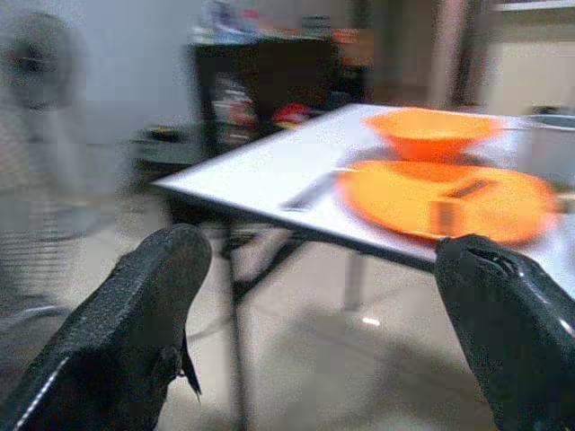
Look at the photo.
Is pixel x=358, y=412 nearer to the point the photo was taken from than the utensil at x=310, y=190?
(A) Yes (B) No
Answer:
B
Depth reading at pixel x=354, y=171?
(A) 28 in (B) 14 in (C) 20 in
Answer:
C
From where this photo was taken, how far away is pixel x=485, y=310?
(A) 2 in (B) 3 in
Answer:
B
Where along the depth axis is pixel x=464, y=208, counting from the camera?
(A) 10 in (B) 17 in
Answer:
B
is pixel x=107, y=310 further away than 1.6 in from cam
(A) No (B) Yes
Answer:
B
